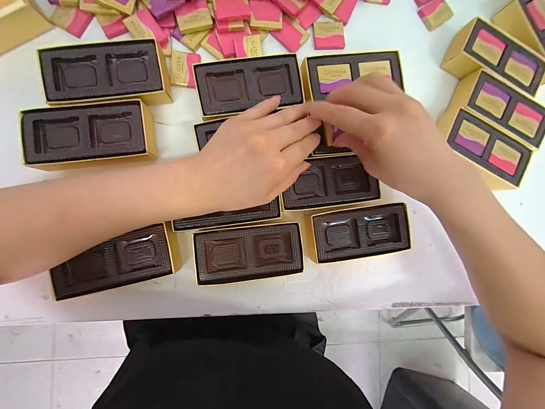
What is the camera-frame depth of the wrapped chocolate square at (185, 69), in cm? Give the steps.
Edge pixels: (185, 51), (185, 87)
Real size across the line of sight ~ 4.1 cm
Apparent size = 87 - 51 = 36 px
Focal length ~ 230 px
Distance = focal length * real size / apparent size = 230 * 4.1 / 36 = 26.2 cm
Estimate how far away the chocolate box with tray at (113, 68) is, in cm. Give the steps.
Edge pixels: (41, 80), (167, 70)
Real size across the line of sight ~ 13.2 cm
Apparent size = sqrt((167 - 41)**2 + (80 - 70)**2) = 126 px
Distance = focal length * real size / apparent size = 230 * 13.2 / 126 = 24.1 cm
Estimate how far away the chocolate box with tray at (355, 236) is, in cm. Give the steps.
Edge pixels: (313, 240), (409, 224)
Real size across the line of sight ~ 11.5 cm
Apparent size = sqrt((409 - 313)**2 + (240 - 224)**2) = 97 px
Distance = focal length * real size / apparent size = 230 * 11.5 / 97 = 27.3 cm
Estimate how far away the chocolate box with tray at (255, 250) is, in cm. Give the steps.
Edge pixels: (194, 260), (302, 247)
Real size across the line of sight ~ 12.1 cm
Apparent size = sqrt((302 - 194)**2 + (260 - 247)**2) = 109 px
Distance = focal length * real size / apparent size = 230 * 12.1 / 109 = 25.5 cm
